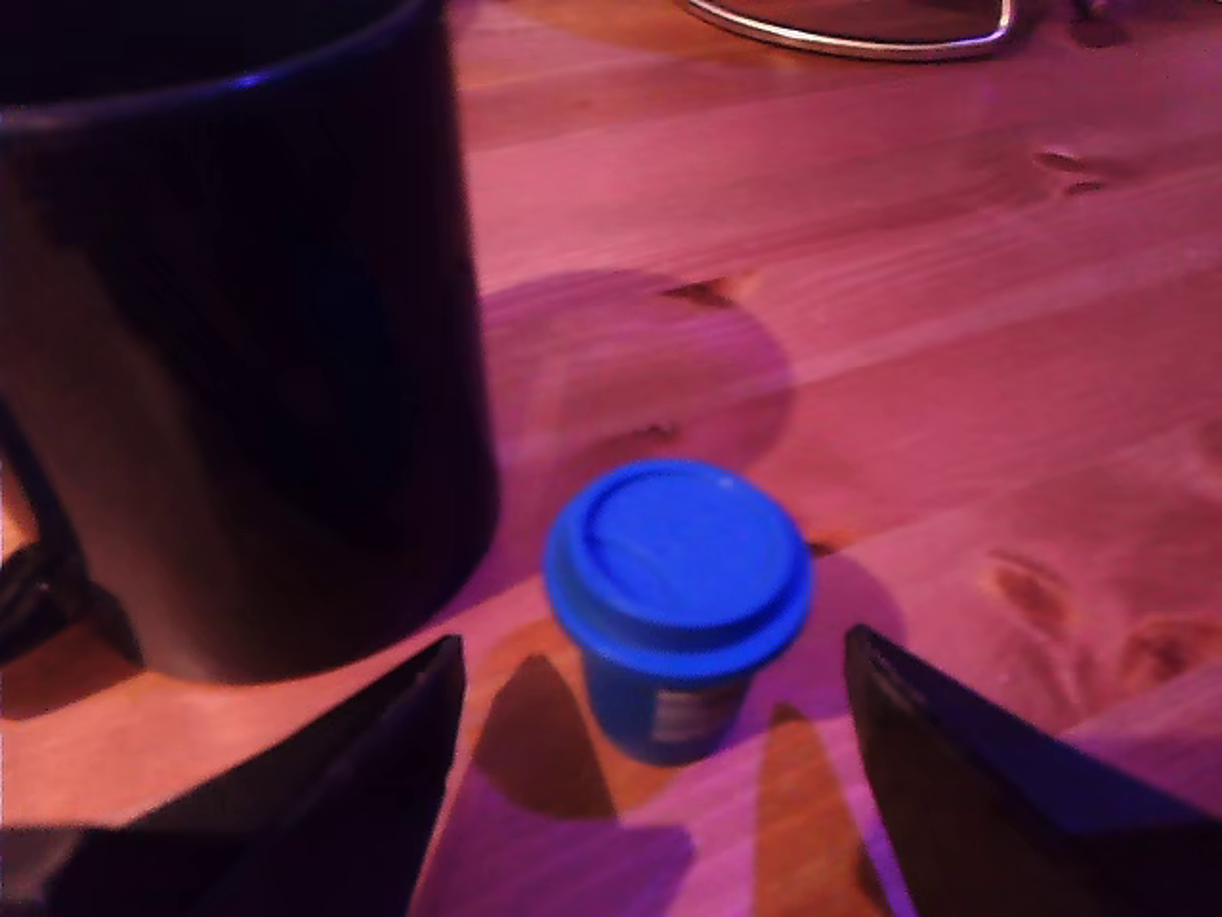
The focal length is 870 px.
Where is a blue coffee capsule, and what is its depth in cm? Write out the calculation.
Location: (674, 593)
Opposite edges: (554, 521), (759, 669)
Size in pixels = √((759 − 554)² + (669 − 521)²) = 253 px
Real size ≈ 3.3 cm
Distance from the camera = focal length × real size ÷ size in pixels = 870 × 3.3 ÷ 253 = 11.3 cm
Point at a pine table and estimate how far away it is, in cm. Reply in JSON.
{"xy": [993, 289], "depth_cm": 23.5}
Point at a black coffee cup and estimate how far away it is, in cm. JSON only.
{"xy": [239, 323], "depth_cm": 9.9}
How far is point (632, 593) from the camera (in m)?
0.11
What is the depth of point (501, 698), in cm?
14.5
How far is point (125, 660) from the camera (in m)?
0.15
